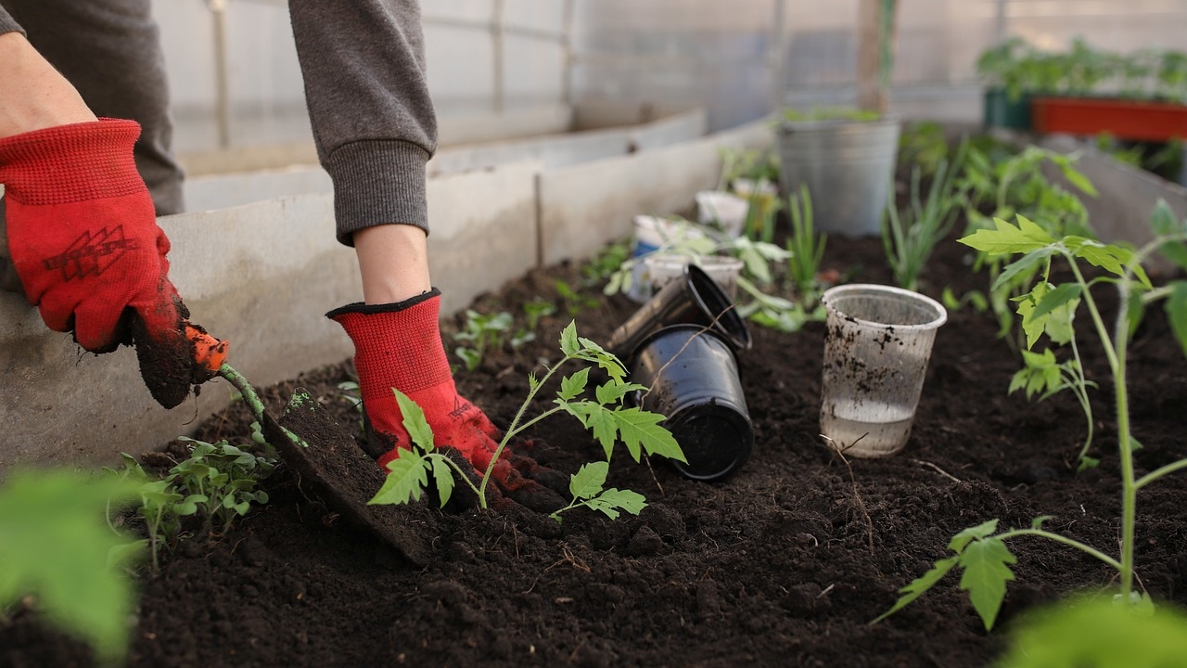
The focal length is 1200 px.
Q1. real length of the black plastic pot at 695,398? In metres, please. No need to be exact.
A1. About 0.10 metres.

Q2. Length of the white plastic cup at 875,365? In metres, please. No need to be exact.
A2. Roughly 0.12 metres.

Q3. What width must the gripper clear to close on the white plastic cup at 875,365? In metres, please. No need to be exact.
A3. Around 0.07 metres, I'd say.

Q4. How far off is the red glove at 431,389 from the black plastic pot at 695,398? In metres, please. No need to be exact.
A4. Around 0.17 metres.

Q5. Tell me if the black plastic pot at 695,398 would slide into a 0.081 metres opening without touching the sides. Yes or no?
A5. yes

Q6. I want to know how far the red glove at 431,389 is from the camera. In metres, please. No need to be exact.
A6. That's 0.74 metres.

